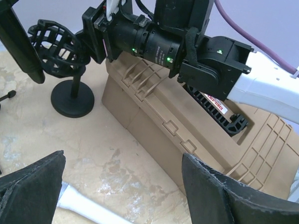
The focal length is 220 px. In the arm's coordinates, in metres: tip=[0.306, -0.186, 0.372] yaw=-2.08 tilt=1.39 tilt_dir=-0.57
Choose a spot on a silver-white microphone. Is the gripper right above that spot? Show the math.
Silver-white microphone: at (95, 214)
Where the gripper would land: (75, 218)
Gap right in the picture ≈ 0.035 m
Gap up in the picture ≈ 0.005 m
Picture right, in the arm's axes = (cos(yaw), sin(yaw)) = (cos(-2.08), sin(-2.08)) = (-0.487, -0.873)
Picture up, in the arm's axes = (-sin(yaw), cos(yaw)) = (0.873, -0.487)
Move = gap right * picture right + gap up * picture up = 0.035 * (-0.487, -0.873) + 0.005 * (0.873, -0.487) = (-0.013, -0.033) m
New position = tip + move = (0.306, -0.186) + (-0.013, -0.033) = (0.293, -0.219) m
Length of the move = sqrt((-0.013)^2 + (-0.033)^2) = 0.035 m
Lined up (within 0.02 m)? 0.035 >= 0.02, so no
